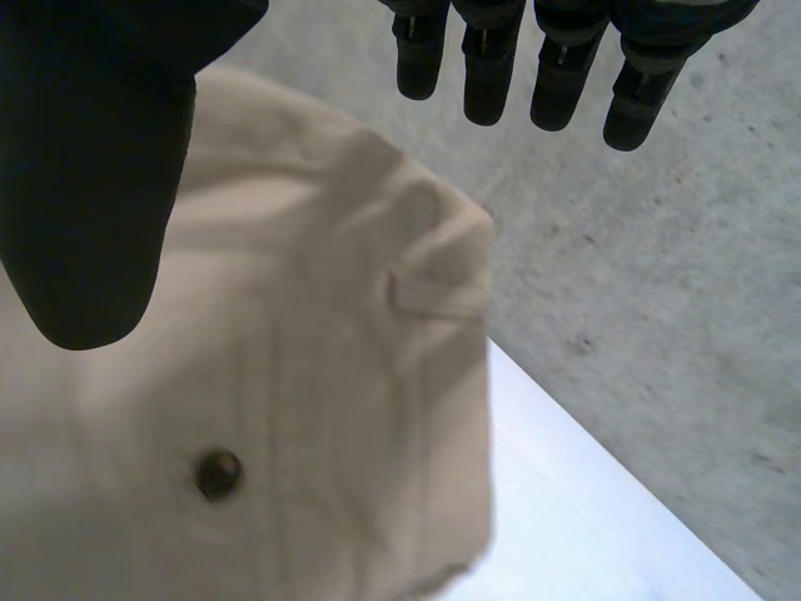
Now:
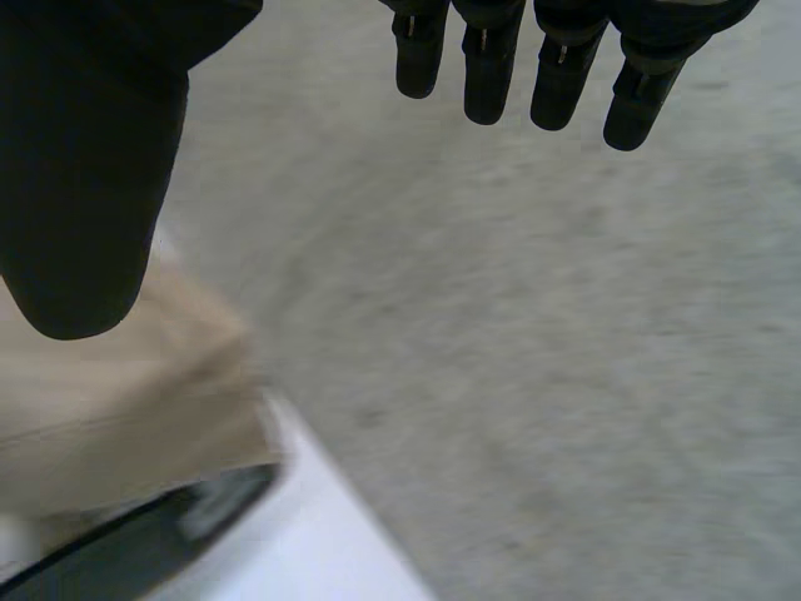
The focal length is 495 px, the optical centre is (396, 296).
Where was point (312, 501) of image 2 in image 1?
[540, 427]
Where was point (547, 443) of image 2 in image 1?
[792, 351]
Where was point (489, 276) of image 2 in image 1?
[698, 183]
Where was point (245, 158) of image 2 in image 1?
[420, 118]
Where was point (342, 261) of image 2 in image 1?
[532, 198]
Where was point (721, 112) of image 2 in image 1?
out of view
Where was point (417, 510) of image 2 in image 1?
[645, 430]
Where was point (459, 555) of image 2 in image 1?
[699, 472]
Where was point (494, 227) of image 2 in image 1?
[698, 130]
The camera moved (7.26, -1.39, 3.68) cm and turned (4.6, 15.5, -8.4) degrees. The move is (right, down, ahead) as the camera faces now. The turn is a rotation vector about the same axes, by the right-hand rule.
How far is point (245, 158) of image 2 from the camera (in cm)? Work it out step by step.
Same point in image 1: (420, 118)
Lens distortion: small
With the camera's turn undone = (420, 118) rotated by (-4.6, -15.5, 8.4) degrees = (309, 155)
Parallax in x = 309 - 245 = 64 px
Pixels from centre = 309 - 396 = -87 px
Depth = (focal length * move right - pixels from centre * move ahead) / parallax = (495 * 7.26 - (-87) * 3.68) / 64 = (3593.7 - (-320.16)) / 64 = 3913.86 / 64 = 61.2 cm
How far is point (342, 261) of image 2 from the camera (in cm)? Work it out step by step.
Same point in image 1: (532, 198)
Lens distortion: small
With the camera's turn undone = (532, 198) rotated by (-4.6, -15.5, 8.4) degrees = (404, 252)
Parallax in x = 404 - 342 = 62 px
Pixels from centre = 404 - 396 = 8 px
Depth = (focal length * move right - pixels from centre * move ahead) / parallax = (495 * 7.26 - 8 * 3.68) / 62 = (3593.7 - 29.44) / 62 = 3564.26 / 62 = 57.5 cm
